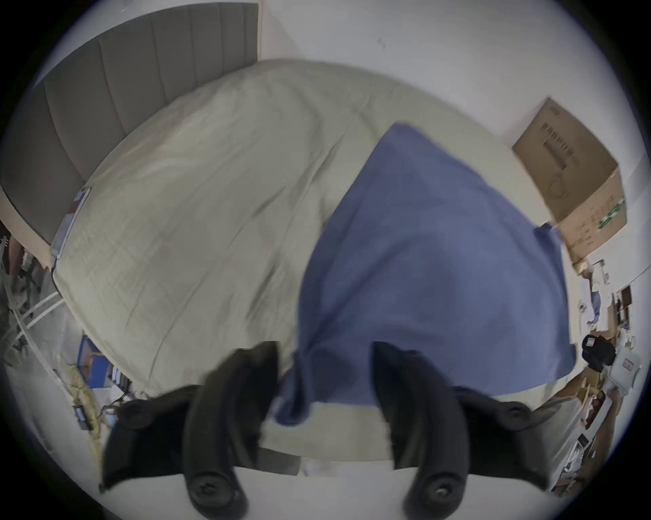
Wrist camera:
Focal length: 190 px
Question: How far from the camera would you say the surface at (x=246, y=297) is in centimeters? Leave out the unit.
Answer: 14.8

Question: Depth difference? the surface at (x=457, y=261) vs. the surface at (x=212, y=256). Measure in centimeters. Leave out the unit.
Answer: 4.0

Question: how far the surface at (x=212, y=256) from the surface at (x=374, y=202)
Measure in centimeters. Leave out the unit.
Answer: 17.9

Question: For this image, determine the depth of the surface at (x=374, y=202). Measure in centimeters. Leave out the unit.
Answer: 21.0

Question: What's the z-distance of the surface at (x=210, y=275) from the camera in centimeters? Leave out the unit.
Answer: 15.0

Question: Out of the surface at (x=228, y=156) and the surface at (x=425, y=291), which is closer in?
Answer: surface at (x=425, y=291)

